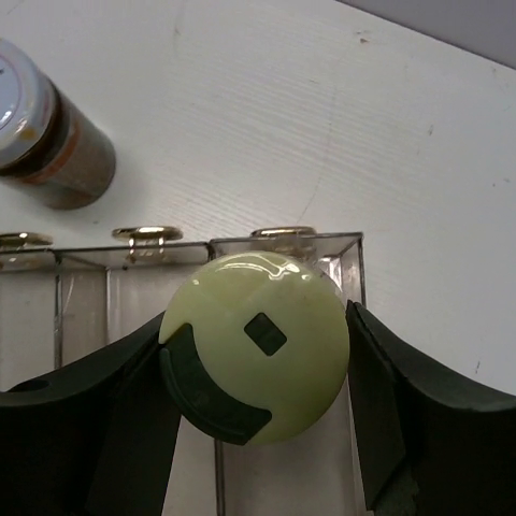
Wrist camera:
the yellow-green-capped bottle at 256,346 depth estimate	10.7 cm
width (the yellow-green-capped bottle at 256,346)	4.8 cm
